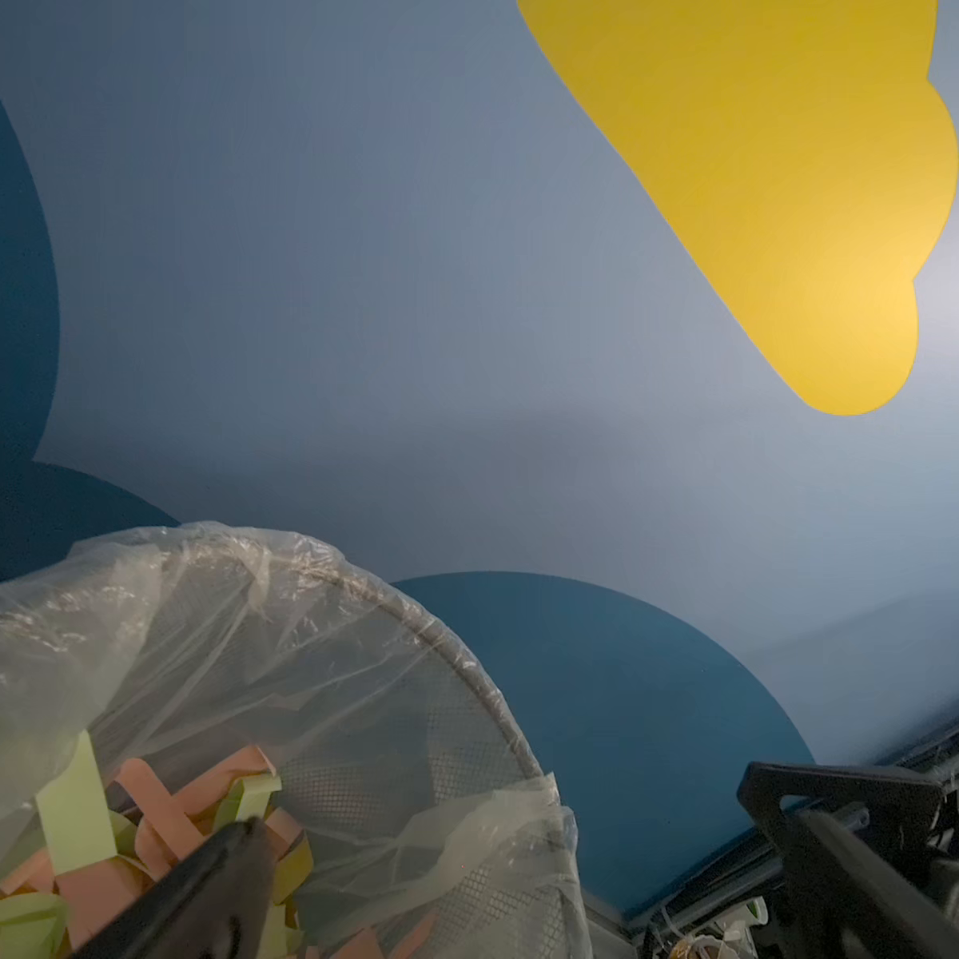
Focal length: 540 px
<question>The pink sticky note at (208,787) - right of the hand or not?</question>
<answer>no</answer>
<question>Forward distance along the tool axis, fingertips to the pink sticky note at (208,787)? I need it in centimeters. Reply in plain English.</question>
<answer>Looks like 14.3 cm.</answer>
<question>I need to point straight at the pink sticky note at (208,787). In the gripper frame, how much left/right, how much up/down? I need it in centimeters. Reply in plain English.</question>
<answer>It's 18.3 cm left and 18.0 cm down.</answer>
